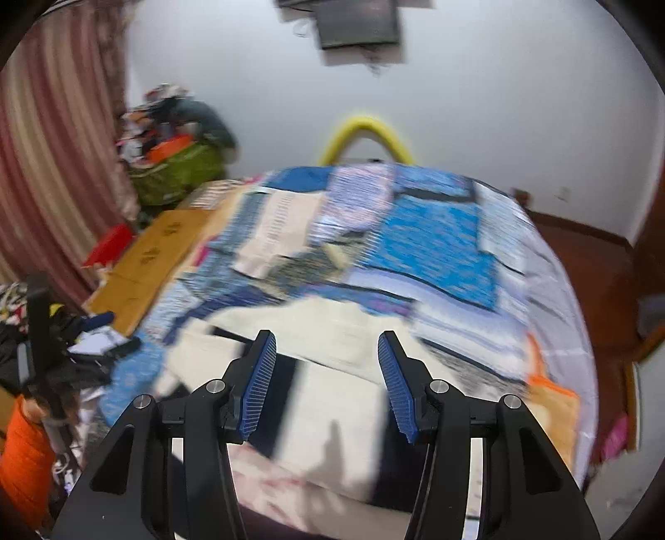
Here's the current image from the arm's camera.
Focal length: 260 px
[INFO] the surface at (272, 80)–the surface at (245, 222) distance: 107 cm
[INFO] more distant: the surface at (168, 107) or the surface at (245, 222): the surface at (168, 107)
[INFO] the surface at (277, 258) depth from viewpoint: 59 cm
[INFO] the surface at (316, 250) observed depth: 53 cm
[INFO] the surface at (389, 200) depth (from camera): 58 cm
[INFO] lens-to-surface at (272, 80) distance: 112 cm
[INFO] the surface at (435, 287) depth estimate: 39 cm
